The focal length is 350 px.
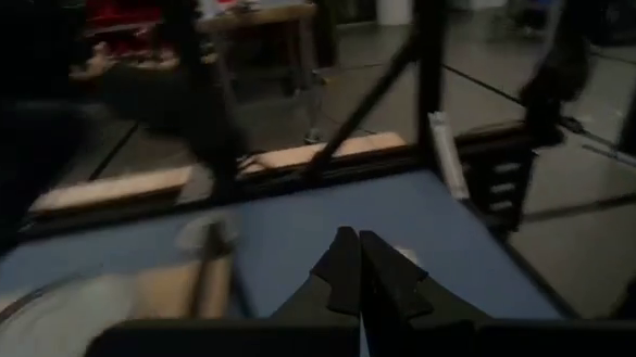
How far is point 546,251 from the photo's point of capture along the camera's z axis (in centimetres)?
148.7

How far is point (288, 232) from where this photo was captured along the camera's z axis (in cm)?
52.3

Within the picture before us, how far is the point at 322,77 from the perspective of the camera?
3720 mm

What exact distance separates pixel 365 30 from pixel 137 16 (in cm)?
320.3

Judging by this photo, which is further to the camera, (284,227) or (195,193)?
(195,193)

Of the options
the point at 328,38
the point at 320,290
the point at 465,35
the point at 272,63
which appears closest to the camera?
the point at 320,290

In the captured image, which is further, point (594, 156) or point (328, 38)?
point (328, 38)

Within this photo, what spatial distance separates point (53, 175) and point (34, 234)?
51.7cm

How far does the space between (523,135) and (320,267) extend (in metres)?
0.71

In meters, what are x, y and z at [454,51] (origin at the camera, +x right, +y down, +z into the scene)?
(1.675, -1.553, 4.261)

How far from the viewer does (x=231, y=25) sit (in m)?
2.26

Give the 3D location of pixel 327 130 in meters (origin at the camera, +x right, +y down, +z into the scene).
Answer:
(0.076, -0.358, 2.662)

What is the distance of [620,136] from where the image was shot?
205.9 centimetres

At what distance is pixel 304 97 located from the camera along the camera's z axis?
10.124 feet

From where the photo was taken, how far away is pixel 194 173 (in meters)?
0.68

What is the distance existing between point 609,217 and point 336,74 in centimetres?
287.6

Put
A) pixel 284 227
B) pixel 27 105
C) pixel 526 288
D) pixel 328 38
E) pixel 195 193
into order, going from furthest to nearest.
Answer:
pixel 328 38 → pixel 195 193 → pixel 284 227 → pixel 526 288 → pixel 27 105

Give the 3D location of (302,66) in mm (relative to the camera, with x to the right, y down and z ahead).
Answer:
(-121, -909, 2892)

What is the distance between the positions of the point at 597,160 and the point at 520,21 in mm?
3179

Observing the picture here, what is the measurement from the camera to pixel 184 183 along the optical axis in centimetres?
65.1

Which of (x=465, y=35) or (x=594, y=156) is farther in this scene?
(x=465, y=35)

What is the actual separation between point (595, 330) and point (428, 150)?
1.977 ft

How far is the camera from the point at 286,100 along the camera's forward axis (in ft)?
10.00
